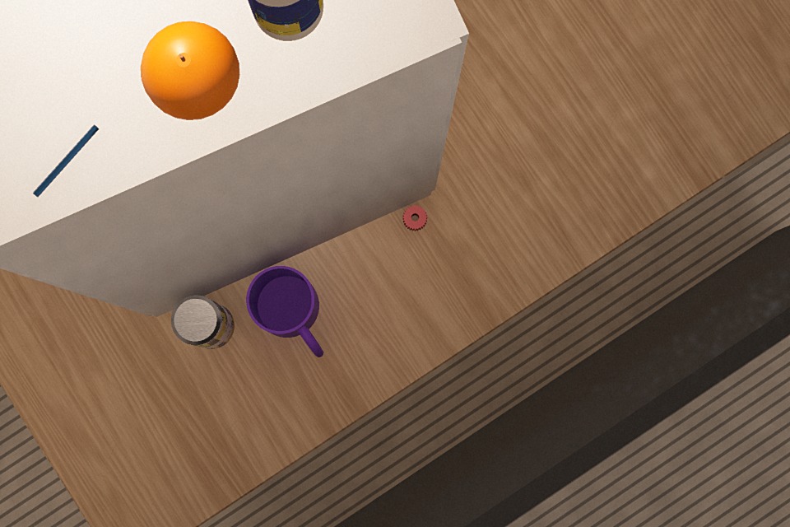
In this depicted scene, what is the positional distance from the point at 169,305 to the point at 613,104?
56.4 cm

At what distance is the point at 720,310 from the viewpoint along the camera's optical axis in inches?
64.49

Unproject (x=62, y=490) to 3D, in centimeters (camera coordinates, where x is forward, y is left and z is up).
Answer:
(233.3, 56.5, -38.6)

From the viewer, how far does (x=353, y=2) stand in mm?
904

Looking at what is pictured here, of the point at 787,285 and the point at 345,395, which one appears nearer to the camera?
the point at 787,285

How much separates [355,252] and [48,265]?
1.991ft

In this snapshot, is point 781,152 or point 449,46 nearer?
point 449,46

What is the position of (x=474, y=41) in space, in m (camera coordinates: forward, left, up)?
(1.613, -0.093, 0.261)

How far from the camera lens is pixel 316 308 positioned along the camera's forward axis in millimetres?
1531

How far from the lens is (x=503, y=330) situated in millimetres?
2361

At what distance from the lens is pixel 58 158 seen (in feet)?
2.93

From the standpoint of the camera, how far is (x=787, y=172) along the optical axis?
2.39m

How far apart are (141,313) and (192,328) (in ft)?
0.33

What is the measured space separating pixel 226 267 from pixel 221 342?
13.4 cm

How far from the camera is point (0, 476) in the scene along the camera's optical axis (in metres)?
2.33

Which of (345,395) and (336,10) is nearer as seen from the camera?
(336,10)

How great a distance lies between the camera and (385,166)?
1256mm

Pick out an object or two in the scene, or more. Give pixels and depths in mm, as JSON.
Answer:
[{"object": "can", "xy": [202, 322], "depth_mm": 1447}, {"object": "gear", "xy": [415, 212], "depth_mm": 1575}]
